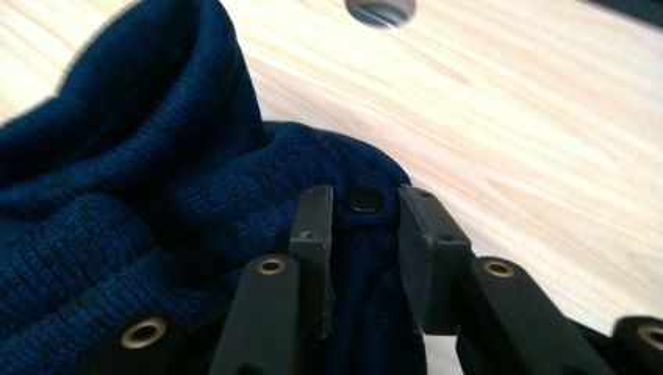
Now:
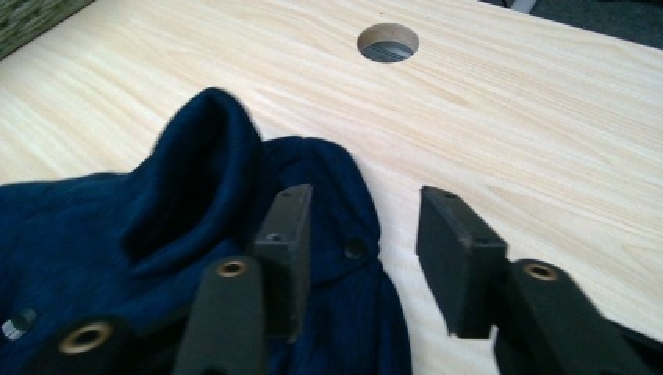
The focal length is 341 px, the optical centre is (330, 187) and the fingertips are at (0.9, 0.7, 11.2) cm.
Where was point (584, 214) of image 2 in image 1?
[590, 218]
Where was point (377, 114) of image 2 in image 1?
[367, 88]
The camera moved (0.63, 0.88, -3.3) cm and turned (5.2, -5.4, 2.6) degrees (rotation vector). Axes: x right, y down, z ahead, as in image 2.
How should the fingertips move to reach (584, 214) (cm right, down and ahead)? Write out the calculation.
Match in image 1: (590, 218)
Lens distortion: small
Corrected for the turn = (590, 218) rotated by (-5.2, 5.4, -2.6) degrees = (650, 240)
Shift in x = 650 − 584 = 66 px
Pixels from centre = 650 − 330 = 320 px
Depth = (focal length × move right − pixels from centre × move ahead) / shift = (341 × 0.63 − 320 × (-3.3)) / 66 = (214.83 − (-1056)) / 66 = 1270.83 / 66 = 19.3 cm
Right of the camera ≈ 14.5 cm
Down from the camera ≈ 1.6 cm
From the fingertips = (right, down, depth) − fingertips = (14.5, 1.6, 19.3) − (0.9, 0.7, 11.2) = (13.6, 0.9, 8.1) cm
If I closed now, would that point be between the fingertips? no
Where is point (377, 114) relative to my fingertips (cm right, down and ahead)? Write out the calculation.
Match in image 1: (367, 88)
Lens distortion: small
Corrected for the turn = (367, 88) rotated by (-5.2, 5.4, -2.6) degrees = (395, 117)
Shift in x = 395 − 377 = 18 px
Pixels from centre = 395 − 330 = 65 px
Depth = (focal length × move right − pixels from centre × move ahead) / shift = (341 × 0.63 − 65 × (-3.3)) / 18 = (214.83 − (-214.5)) / 18 = 429.33 / 18 = 23.9 cm
Right of the camera = (x − centre x) × depth / focal length = (377 − 330) × 23.9 / 341 = 3.3 cm
Down from the camera = (y − centre y) × depth / focal length = (114 − 187) × 23.9 / 341 = -5.1 cm
From the fingertips = (right, down, depth) − fingertips = (3.3, -5.1, 23.9) − (0.9, 0.7, 11.2) = (2.4, -5.8, 12.7) cm
If I closed now, would that point be between the fingertips? no
